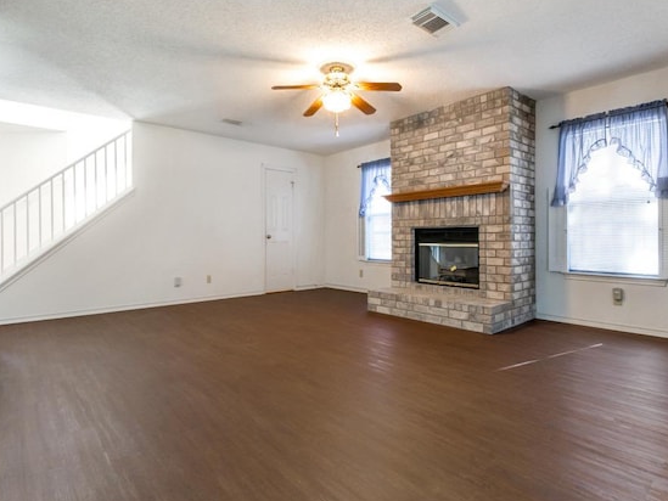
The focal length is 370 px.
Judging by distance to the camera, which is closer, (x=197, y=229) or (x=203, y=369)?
(x=203, y=369)

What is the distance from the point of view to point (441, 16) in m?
2.68

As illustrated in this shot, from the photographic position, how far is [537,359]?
10.3 feet

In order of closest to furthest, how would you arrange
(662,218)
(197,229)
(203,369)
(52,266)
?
(203,369) < (662,218) < (52,266) < (197,229)

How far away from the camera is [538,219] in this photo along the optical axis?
4572 mm

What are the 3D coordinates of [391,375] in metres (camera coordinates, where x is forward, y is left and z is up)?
(2.83, -0.43, -0.93)

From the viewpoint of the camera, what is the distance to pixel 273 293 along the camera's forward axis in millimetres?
6811

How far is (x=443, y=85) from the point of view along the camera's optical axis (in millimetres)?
4065

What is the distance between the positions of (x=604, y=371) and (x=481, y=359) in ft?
2.88

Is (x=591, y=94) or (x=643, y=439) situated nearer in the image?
(x=643, y=439)

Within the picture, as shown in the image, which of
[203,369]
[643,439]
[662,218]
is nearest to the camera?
[643,439]

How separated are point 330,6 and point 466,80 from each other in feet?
6.40

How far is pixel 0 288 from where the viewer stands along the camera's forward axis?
14.8ft

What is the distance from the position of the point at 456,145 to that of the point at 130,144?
460cm

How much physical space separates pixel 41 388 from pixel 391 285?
4482mm

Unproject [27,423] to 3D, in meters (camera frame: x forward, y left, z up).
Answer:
(2.18, 1.73, -0.98)

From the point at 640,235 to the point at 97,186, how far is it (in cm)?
737

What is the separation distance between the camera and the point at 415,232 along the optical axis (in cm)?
523

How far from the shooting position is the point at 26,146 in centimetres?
640

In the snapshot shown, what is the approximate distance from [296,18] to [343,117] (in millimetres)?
2453

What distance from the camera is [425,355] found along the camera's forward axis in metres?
3.27

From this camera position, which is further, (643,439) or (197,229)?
(197,229)

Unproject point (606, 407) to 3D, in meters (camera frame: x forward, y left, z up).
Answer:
(2.28, -1.64, -0.95)
